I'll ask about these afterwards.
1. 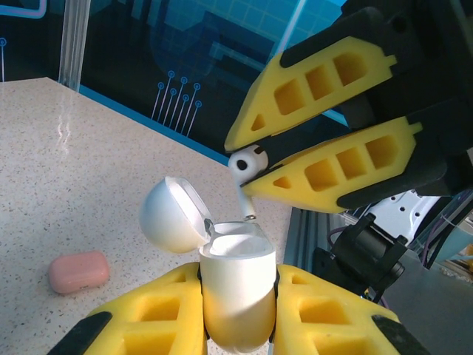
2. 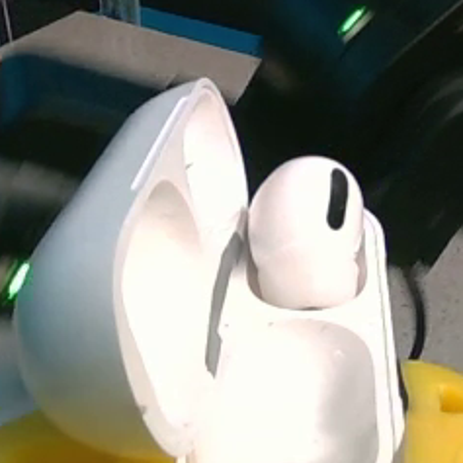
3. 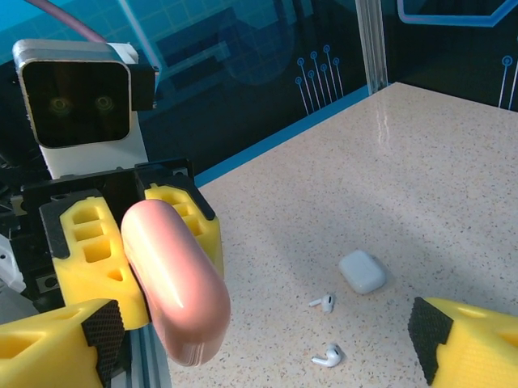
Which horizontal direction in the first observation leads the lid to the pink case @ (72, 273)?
left

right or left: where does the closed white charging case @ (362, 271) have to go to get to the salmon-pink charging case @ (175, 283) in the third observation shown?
left

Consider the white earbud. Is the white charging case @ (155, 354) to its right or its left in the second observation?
left

